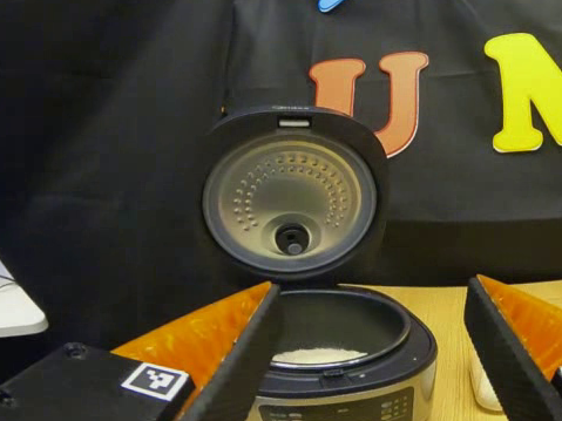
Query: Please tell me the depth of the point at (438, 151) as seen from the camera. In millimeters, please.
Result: 731
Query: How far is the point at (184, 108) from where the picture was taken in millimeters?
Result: 972
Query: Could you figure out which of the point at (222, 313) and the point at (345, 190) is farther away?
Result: point at (345, 190)
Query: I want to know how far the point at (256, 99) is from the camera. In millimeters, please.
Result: 981
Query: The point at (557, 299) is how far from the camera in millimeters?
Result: 542
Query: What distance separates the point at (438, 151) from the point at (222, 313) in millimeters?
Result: 715
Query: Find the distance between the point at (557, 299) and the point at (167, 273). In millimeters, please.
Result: 915
